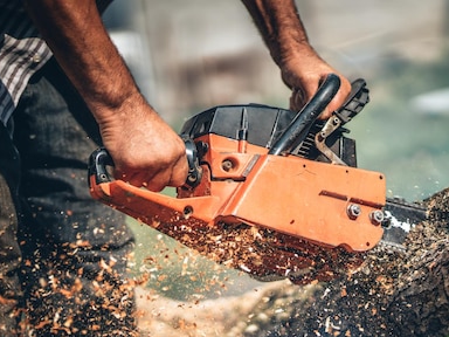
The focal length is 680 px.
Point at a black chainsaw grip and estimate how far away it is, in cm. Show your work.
Pixel: (106, 162)
Endpoints: (88, 165), (199, 163)
Span in pixels = √((199 − 88)² + (165 − 163)²) = 111 px
Actual span ≈ 15.2 cm
Distance from the camera = focal length × actual span ÷ span in pixels = 680 × 15.2 ÷ 111 = 93.1 cm
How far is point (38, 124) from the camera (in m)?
1.147
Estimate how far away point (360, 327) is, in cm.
110.7
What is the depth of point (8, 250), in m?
1.075
